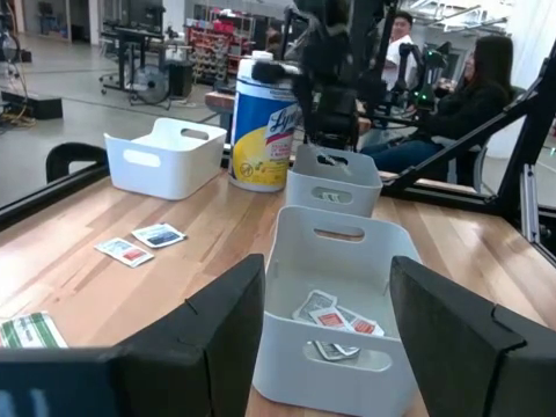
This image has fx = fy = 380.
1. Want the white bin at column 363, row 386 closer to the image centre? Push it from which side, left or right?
Right
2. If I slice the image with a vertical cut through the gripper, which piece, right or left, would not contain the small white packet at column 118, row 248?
Right
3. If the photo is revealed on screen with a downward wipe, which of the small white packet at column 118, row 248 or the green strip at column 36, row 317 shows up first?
The small white packet
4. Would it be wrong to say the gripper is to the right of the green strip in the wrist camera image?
No
